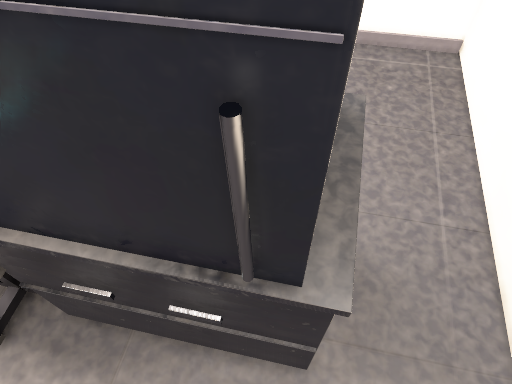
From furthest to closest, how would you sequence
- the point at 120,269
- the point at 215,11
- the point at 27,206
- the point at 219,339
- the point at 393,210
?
the point at 393,210 > the point at 219,339 > the point at 120,269 > the point at 27,206 > the point at 215,11

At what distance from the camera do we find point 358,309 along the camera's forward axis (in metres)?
1.438

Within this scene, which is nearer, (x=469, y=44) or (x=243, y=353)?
(x=243, y=353)

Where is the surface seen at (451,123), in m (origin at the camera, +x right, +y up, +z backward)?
(1.086, 0.380, -2.019)

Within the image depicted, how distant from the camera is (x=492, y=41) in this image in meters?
1.918

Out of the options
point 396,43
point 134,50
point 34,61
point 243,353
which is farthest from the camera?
point 396,43

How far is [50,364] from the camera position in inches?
53.07

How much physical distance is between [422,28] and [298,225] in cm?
234.3

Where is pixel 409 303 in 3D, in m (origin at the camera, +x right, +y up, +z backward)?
(0.611, -0.444, -1.447)

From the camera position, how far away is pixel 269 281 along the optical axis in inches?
28.79

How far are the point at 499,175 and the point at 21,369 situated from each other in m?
2.100

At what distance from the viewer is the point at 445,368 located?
1.309 meters

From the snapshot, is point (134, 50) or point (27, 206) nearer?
point (134, 50)

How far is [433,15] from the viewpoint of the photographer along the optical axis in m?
2.261

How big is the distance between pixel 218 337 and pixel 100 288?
416 mm

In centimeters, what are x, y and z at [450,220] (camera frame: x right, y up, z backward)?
(88.9, -13.0, -166.2)

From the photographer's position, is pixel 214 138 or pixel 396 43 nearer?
pixel 214 138

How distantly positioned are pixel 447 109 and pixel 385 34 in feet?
2.242

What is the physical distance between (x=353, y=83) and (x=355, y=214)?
1.635 metres

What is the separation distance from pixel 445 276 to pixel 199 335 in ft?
3.362

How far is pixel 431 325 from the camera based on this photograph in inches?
54.98

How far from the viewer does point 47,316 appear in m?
1.451

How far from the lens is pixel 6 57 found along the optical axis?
384 mm
